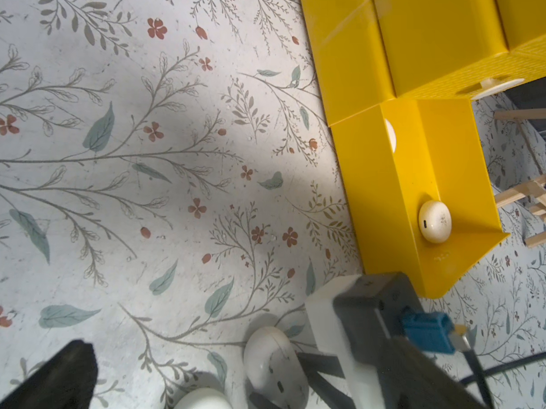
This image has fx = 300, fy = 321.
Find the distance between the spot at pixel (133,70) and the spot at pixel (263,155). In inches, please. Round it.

5 in

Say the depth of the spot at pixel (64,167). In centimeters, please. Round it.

17 cm

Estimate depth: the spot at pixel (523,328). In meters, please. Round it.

0.55 m

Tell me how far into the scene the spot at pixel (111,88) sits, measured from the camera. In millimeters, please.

194 mm

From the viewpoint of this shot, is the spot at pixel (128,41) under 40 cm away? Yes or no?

yes

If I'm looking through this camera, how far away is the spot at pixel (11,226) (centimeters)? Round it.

15 cm

